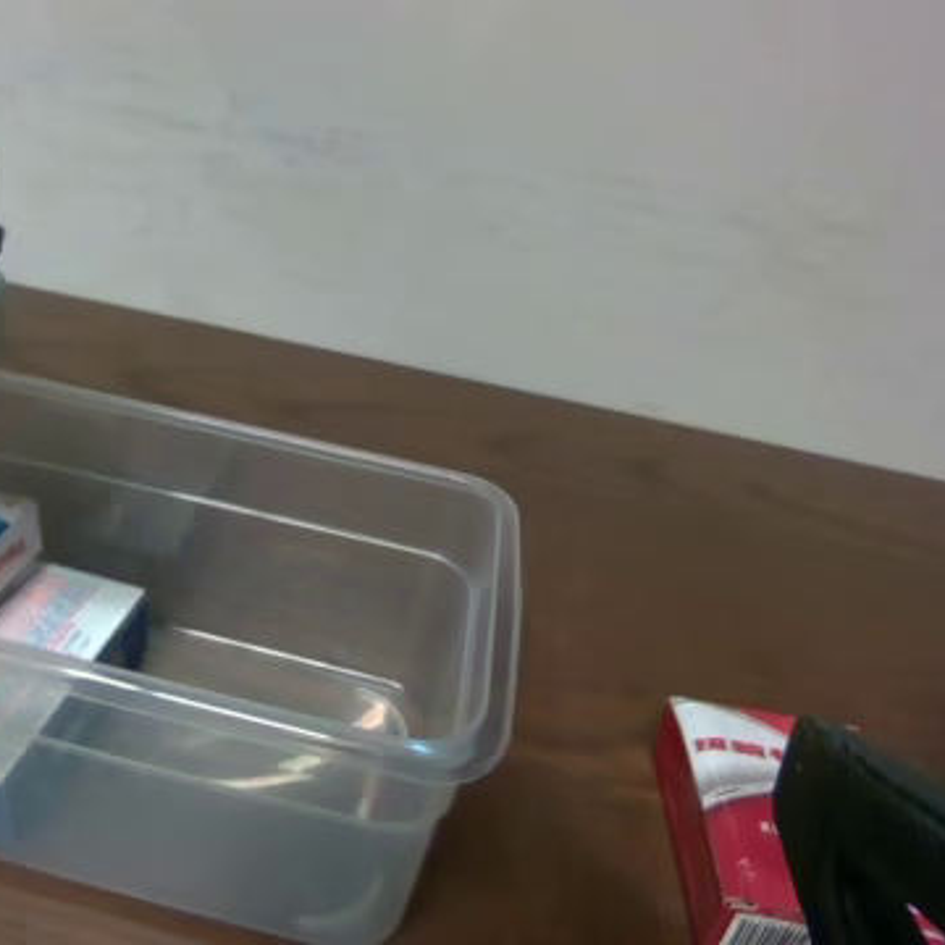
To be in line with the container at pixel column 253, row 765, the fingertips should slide 26 millimeters left.
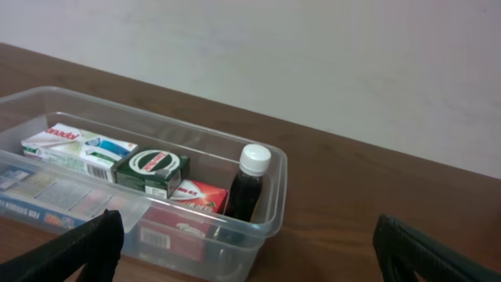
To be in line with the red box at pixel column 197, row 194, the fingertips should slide 59 millimeters left.
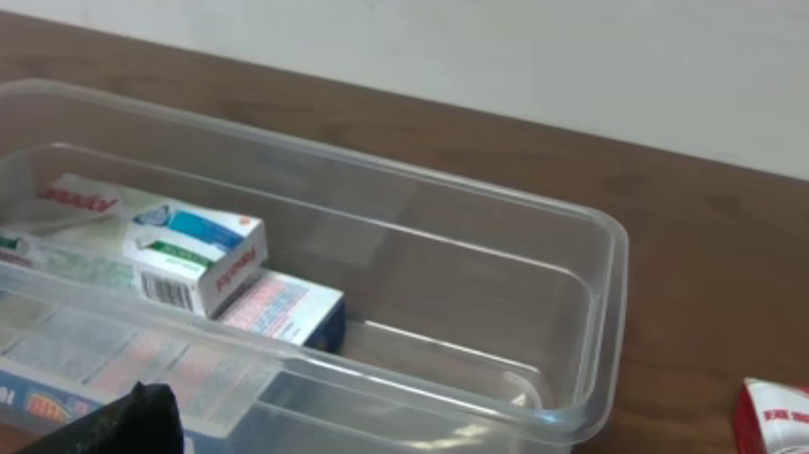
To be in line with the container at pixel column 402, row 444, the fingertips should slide 34 millimeters left.
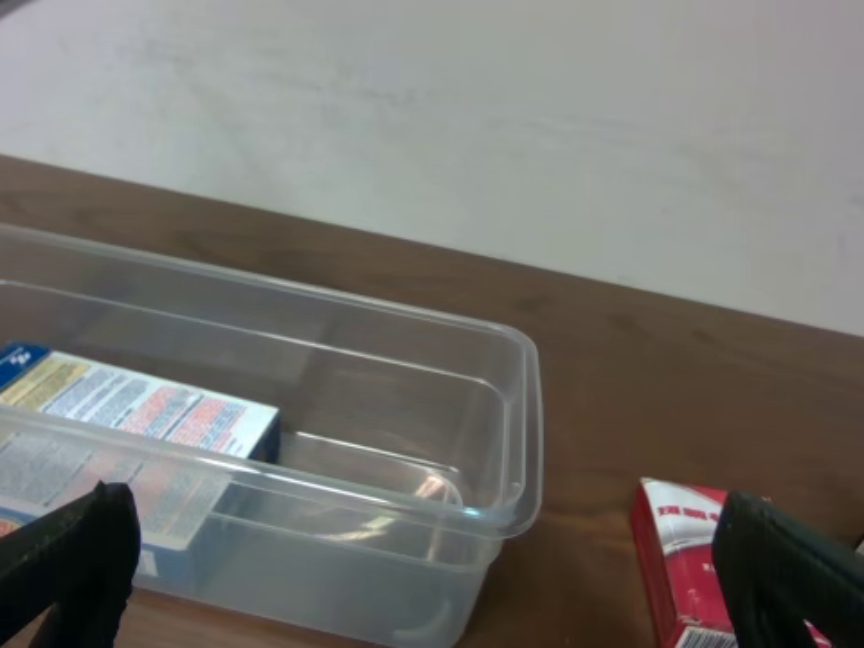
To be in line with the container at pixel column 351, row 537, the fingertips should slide 28 millimeters left.
